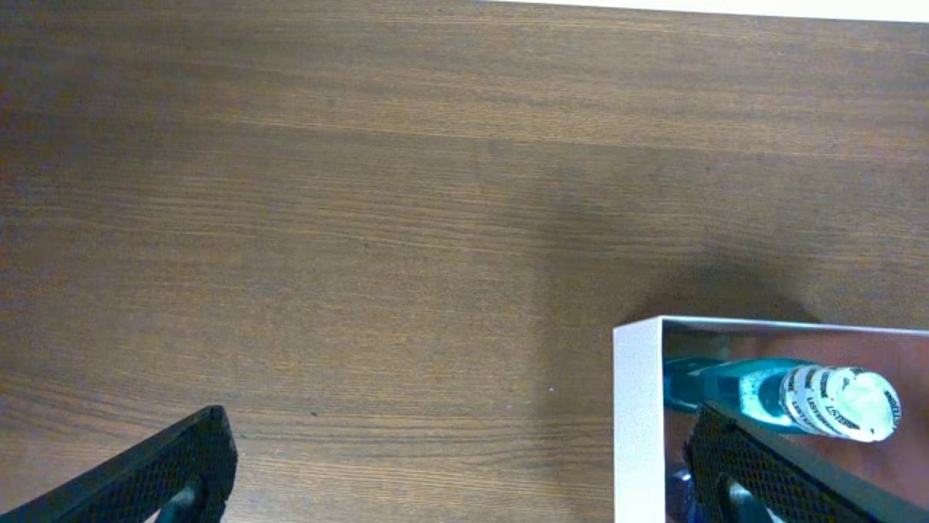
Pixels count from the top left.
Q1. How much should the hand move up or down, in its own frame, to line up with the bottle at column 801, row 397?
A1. Go 8.1 cm down.

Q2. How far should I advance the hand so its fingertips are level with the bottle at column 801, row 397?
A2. About 9.8 cm, forward only.

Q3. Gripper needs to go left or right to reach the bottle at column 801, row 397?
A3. The bottle at column 801, row 397? right.

